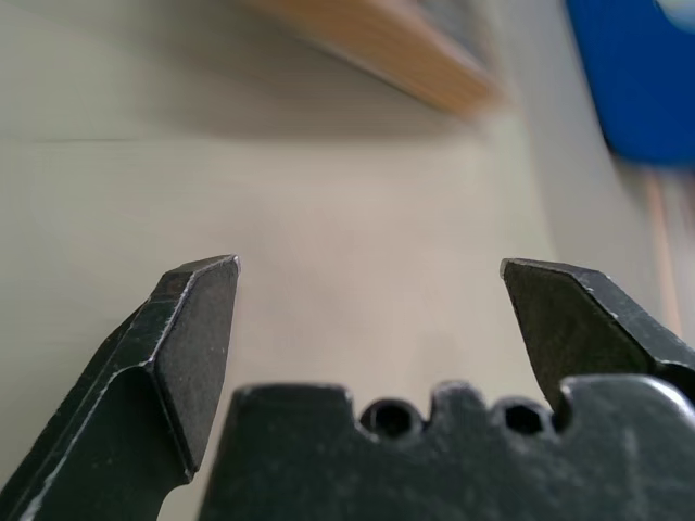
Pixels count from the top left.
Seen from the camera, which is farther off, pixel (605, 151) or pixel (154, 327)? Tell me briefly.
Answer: As for pixel (605, 151) and pixel (154, 327), the farther away is pixel (605, 151).
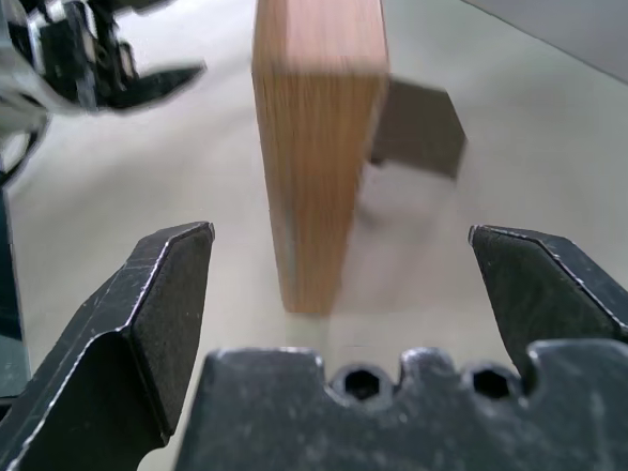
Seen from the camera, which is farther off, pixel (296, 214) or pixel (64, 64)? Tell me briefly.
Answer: As for pixel (296, 214) and pixel (64, 64), the farther away is pixel (64, 64).
